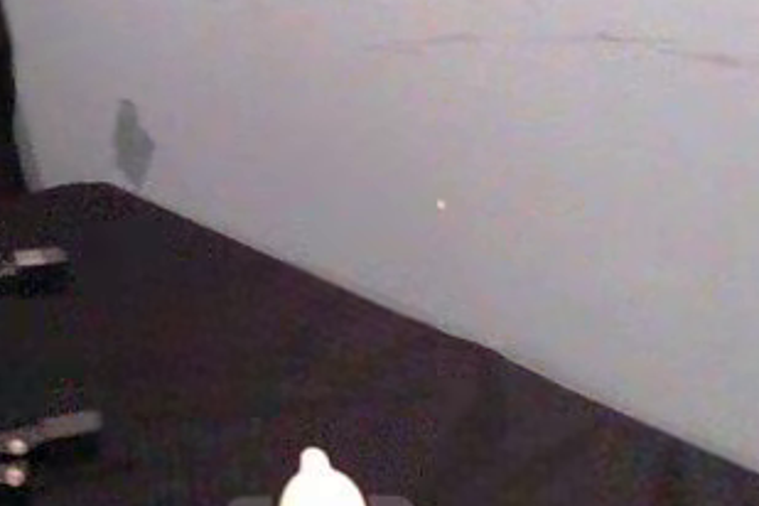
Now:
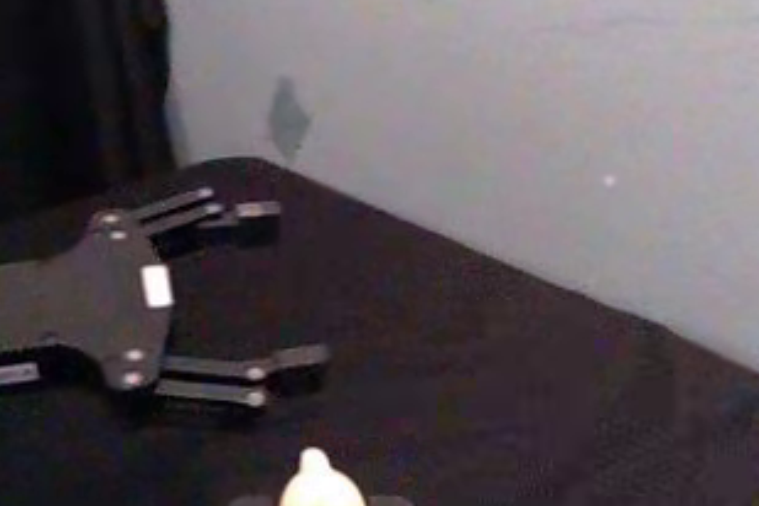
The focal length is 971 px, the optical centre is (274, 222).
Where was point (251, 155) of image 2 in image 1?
[100, 181]
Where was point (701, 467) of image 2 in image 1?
[529, 503]
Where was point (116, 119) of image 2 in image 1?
out of view
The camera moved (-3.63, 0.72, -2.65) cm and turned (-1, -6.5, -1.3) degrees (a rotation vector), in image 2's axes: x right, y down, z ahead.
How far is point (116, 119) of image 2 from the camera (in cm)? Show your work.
Same point in image 1: out of view, so can't triangulate
Estimated depth ≈ 97.2 cm
